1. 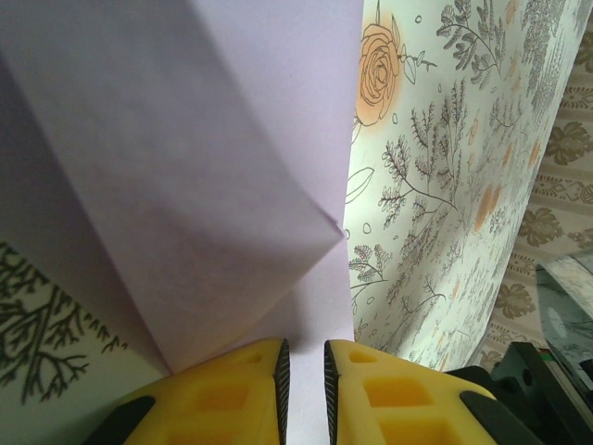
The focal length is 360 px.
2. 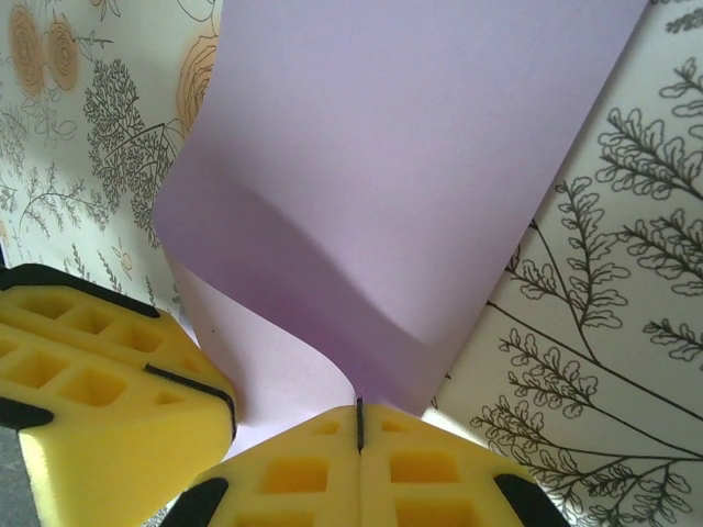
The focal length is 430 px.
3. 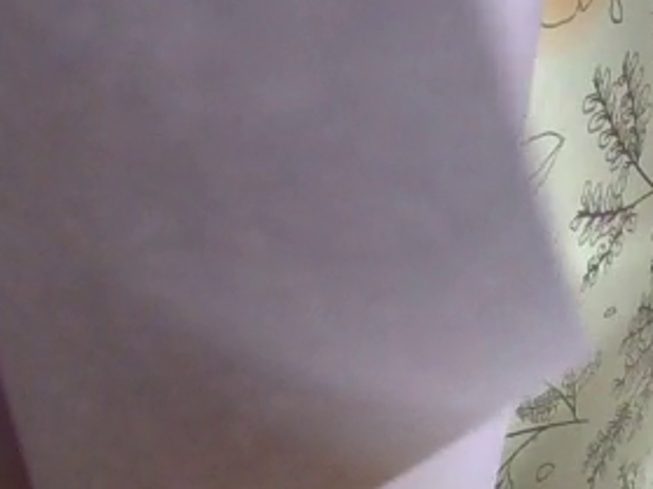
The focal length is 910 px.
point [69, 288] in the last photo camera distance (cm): 6.3
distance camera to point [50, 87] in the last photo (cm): 5.8
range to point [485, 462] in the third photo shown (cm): 12.5
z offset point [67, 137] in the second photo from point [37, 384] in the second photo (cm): 10.3
